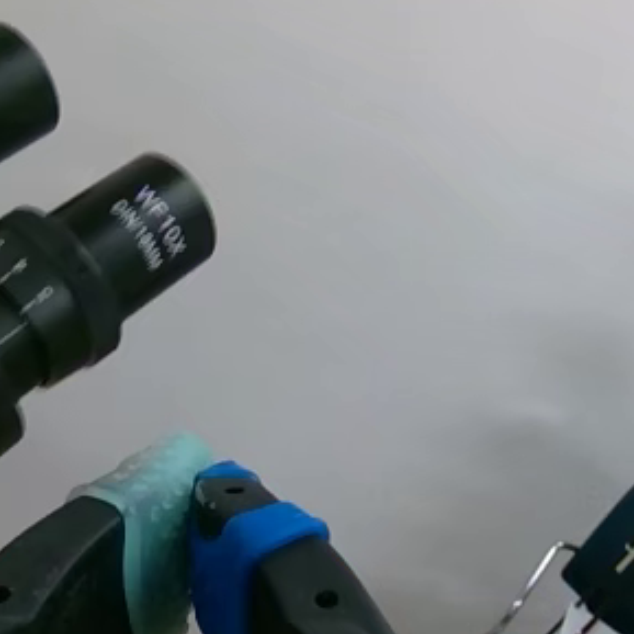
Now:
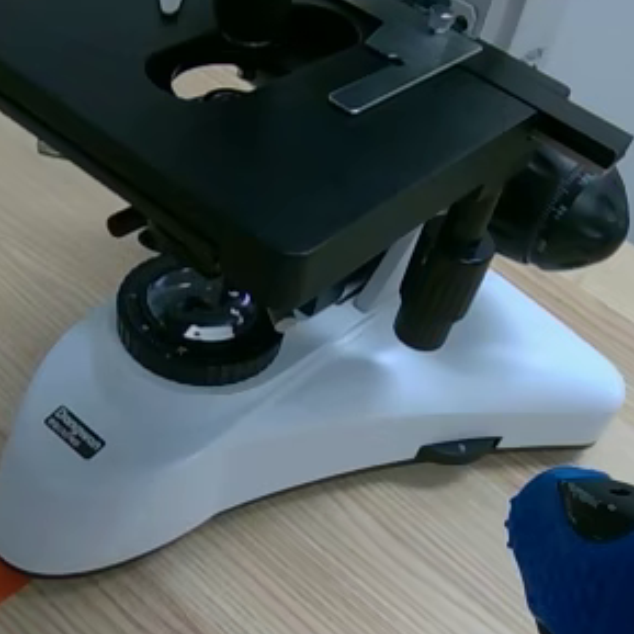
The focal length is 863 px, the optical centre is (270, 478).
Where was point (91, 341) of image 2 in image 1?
out of view
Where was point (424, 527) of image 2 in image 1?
out of view
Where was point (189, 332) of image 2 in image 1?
out of view
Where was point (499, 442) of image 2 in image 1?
out of view
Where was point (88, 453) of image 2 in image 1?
out of view
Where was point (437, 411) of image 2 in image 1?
out of view
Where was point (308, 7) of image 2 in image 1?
out of view
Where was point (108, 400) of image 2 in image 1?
out of view
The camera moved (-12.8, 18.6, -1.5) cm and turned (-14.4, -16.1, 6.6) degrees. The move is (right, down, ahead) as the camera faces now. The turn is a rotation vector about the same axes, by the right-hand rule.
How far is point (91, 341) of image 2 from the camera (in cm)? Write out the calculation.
Same point in image 1: out of view, so can't triangulate
Depth ~ 33.3 cm
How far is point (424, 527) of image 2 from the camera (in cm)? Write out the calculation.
Same point in image 1: out of view, so can't triangulate
Depth ~ 38.8 cm
